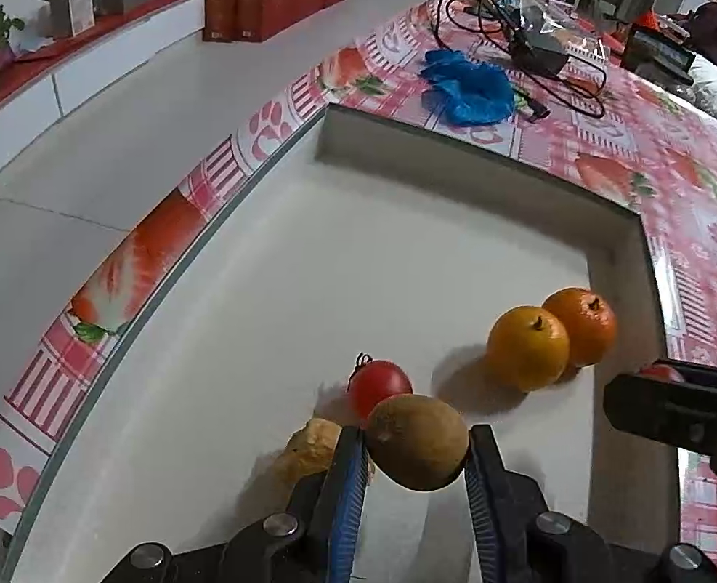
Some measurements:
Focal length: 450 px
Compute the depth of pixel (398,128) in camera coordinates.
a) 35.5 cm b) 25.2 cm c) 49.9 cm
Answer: b
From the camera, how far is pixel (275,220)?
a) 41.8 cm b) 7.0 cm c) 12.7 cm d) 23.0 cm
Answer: d
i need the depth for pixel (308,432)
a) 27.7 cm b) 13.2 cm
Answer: b
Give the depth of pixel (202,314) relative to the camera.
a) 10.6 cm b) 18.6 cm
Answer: b
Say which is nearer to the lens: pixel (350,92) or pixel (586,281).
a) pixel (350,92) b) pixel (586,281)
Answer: b
